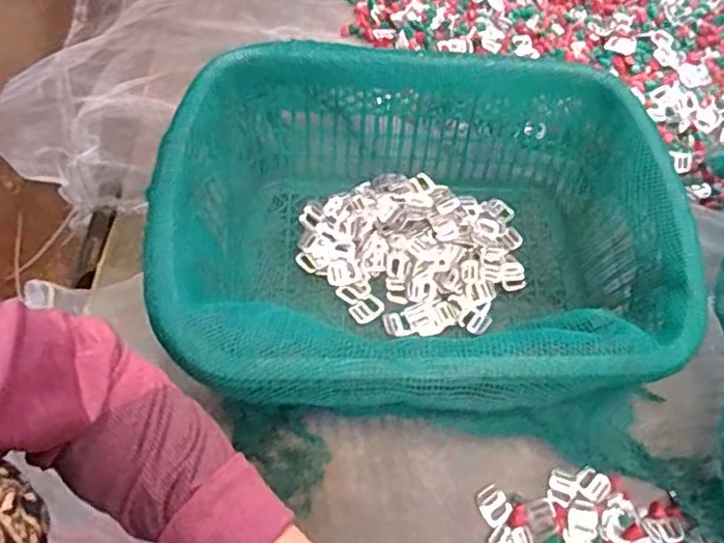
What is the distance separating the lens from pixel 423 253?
0.721 meters

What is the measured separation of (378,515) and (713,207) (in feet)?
1.746

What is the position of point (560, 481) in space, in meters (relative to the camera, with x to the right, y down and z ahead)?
(0.191, 0.198, 0.622)

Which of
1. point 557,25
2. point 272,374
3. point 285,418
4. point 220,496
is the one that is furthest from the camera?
point 557,25

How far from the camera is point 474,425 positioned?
543 mm

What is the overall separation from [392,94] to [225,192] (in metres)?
0.200

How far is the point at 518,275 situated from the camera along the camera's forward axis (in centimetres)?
71.8

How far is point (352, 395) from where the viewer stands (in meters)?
0.489

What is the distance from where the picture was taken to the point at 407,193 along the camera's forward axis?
74.7 centimetres

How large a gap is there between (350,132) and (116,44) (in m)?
0.359

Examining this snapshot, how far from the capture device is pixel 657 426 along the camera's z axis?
64.8 centimetres

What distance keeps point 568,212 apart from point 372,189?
0.236 m

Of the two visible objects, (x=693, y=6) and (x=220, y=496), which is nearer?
(x=220, y=496)

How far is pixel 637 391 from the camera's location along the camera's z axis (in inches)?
26.11

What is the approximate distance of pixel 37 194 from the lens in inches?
38.10

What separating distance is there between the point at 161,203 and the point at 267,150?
8.11 inches

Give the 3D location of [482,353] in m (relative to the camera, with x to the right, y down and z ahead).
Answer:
(0.093, 0.062, 0.496)

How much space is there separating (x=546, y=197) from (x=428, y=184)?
0.147 m

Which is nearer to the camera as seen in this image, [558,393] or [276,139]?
[558,393]

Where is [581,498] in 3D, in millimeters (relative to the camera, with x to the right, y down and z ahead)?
(208, 213, 614)

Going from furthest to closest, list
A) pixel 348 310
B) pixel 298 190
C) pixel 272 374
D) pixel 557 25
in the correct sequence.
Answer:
pixel 557 25
pixel 298 190
pixel 348 310
pixel 272 374

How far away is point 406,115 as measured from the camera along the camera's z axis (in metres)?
0.700
